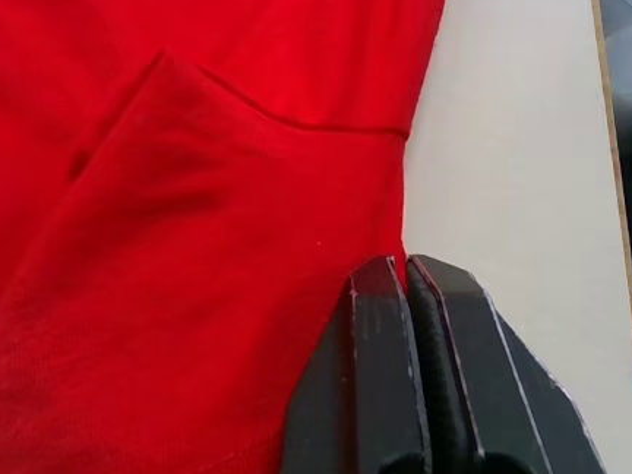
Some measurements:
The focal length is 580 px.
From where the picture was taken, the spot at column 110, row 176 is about 0.105m away.
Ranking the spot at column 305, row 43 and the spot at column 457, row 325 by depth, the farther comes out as the spot at column 305, row 43.
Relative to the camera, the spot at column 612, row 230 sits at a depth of 0.133m.
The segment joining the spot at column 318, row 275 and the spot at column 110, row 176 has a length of 0.042m.
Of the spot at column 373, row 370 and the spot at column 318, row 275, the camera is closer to the spot at column 373, row 370.
